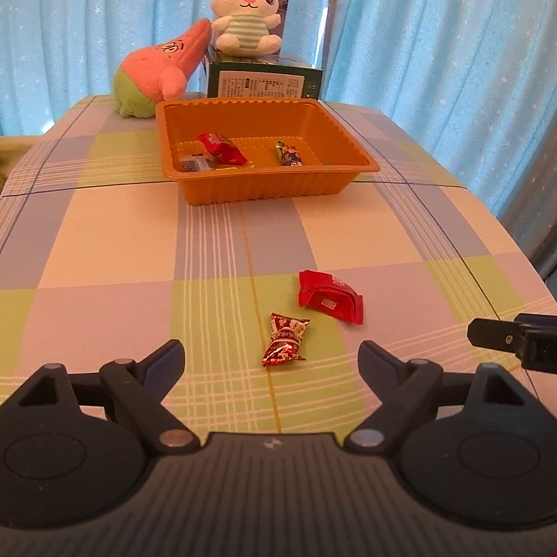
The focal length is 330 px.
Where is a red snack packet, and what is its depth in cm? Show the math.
Location: (331, 296)
Endpoints: (299, 284), (363, 307)
Size in the image = sqrt((363 - 299)**2 + (307 - 284)**2) = 68 px
Physical size ~ 6.4 cm
Depth = focal length * physical size / size in the image = 330 * 6.4 / 68 = 31.1 cm
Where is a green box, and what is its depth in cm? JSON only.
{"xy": [264, 83], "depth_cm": 49.9}
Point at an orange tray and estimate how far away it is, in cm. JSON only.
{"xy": [262, 186], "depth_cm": 37.8}
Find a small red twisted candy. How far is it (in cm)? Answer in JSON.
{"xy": [285, 340], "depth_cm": 25.5}
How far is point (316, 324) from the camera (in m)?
0.288
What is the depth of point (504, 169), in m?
0.846
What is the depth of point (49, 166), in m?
0.396
